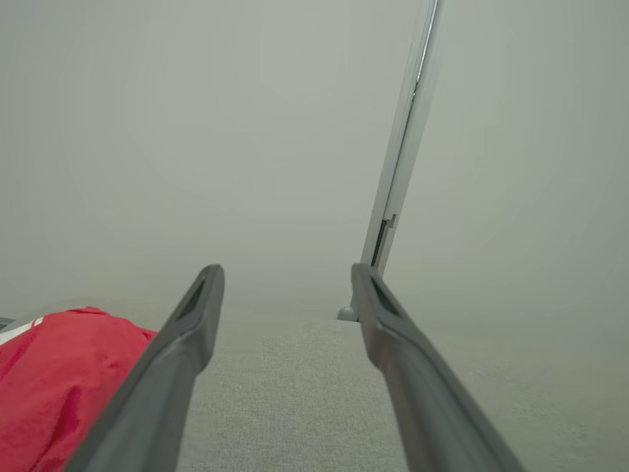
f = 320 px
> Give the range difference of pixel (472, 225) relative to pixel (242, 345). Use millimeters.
423 millimeters.
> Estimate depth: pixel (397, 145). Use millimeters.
754 millimeters.
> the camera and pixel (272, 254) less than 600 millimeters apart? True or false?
False.
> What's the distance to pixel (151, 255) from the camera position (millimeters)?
758 millimeters.
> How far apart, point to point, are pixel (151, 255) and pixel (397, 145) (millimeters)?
639 millimeters.
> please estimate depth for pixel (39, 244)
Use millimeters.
721 millimeters.
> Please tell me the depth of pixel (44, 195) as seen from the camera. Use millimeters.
692 millimeters.
